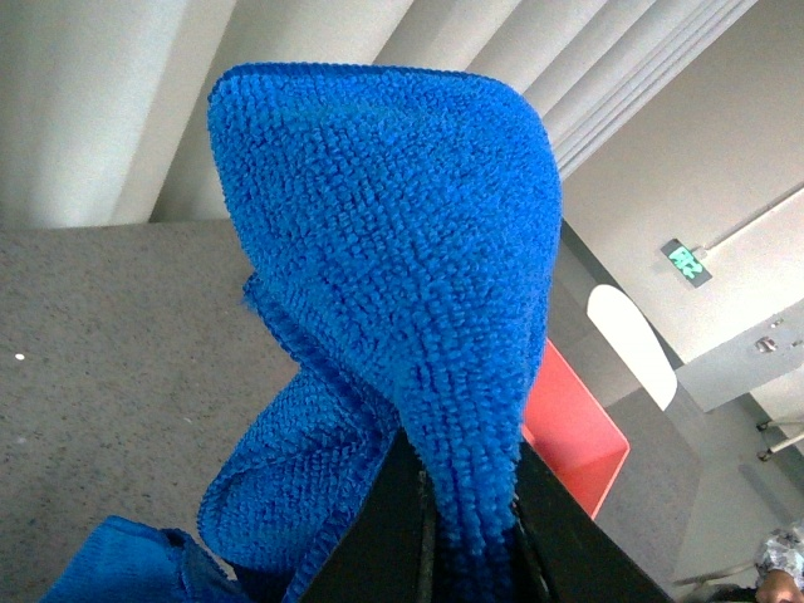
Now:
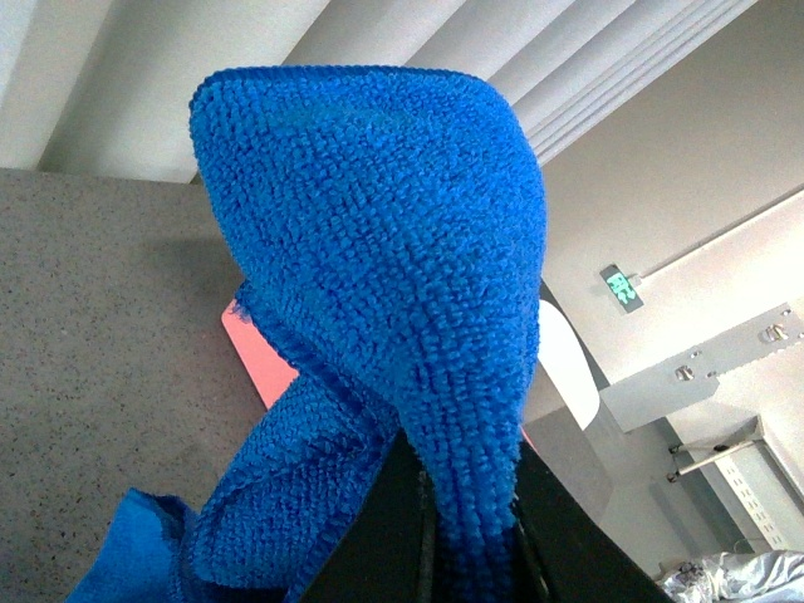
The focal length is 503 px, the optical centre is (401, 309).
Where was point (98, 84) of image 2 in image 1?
[195, 141]
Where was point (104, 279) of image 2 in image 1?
[216, 310]
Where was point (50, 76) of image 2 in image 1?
[163, 142]
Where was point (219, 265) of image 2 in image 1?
hidden
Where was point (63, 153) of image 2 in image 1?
[168, 204]
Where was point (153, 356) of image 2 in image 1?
[265, 373]
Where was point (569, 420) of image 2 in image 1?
[648, 402]
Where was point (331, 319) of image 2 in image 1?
moved
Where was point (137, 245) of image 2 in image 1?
[237, 277]
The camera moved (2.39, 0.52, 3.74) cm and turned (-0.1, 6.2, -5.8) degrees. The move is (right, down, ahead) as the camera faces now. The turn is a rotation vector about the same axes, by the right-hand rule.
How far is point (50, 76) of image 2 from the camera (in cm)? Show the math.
In image 1: (163, 142)
Lens distortion: small
With the camera's turn undone = (163, 142) rotated by (0.1, -6.2, 5.8) degrees = (112, 104)
Disparity in x = 112 - 50 = 62 px
Pixels from centre = 112 - 401 = -289 px
Depth = (focal length × move right - pixels from centre × move ahead) / disparity = (503 × 2.39 - (-289) × 3.74) / 62 = (1202.17 - (-1080.86)) / 62 = 2283.03 / 62 = 36.8 cm
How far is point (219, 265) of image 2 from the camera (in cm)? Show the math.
In image 1: hidden, so can't triangulate
Estimated depth ≈ 52.6 cm
